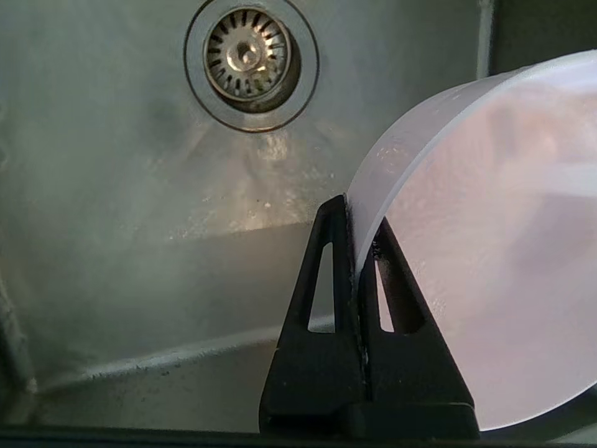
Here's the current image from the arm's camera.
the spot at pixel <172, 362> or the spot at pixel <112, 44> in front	spot at pixel <112, 44>
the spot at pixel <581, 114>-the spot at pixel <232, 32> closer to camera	spot at pixel <581, 114>
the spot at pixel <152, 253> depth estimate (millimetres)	363
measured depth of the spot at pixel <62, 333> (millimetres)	359
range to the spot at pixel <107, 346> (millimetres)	373
